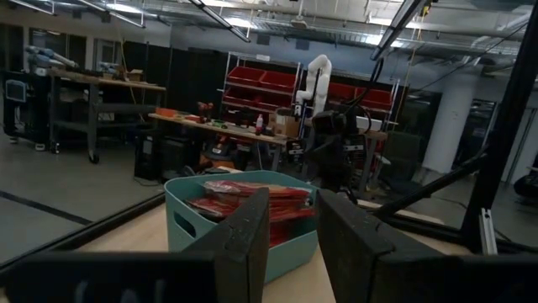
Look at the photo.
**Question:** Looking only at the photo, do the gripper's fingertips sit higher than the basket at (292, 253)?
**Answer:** yes

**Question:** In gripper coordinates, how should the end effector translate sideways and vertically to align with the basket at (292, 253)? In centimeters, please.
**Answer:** 2.1 right, then 22.9 down

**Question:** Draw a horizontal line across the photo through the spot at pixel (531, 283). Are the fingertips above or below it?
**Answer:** above

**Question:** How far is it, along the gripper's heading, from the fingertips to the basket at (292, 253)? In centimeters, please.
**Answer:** 24.1

